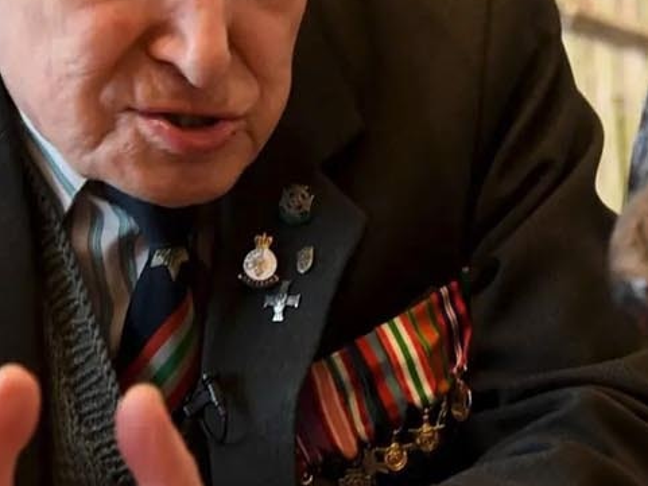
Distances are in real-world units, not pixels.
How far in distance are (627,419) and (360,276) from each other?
21 centimetres

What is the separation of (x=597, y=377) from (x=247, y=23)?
0.29 metres

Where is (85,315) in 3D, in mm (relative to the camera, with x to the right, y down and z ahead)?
(-155, 47, 1125)

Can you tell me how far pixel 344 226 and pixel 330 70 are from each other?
124 millimetres

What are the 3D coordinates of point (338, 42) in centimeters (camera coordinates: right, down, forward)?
(1, -14, 117)

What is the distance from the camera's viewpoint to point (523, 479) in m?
0.93

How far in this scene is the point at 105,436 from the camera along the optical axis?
1132mm

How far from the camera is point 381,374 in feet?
3.57

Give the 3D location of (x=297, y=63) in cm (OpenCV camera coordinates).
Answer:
(-2, -12, 115)

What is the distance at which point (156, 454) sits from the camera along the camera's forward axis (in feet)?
2.29

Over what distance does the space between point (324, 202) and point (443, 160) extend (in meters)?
0.09

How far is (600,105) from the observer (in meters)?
2.86

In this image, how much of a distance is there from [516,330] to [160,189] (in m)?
0.24

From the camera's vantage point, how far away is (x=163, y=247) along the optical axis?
1.12 metres

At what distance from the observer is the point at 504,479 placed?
0.93 metres

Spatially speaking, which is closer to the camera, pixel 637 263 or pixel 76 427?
pixel 637 263

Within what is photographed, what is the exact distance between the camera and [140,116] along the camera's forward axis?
1.00 m

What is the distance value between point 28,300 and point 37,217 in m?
0.07

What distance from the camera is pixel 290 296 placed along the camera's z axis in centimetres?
108
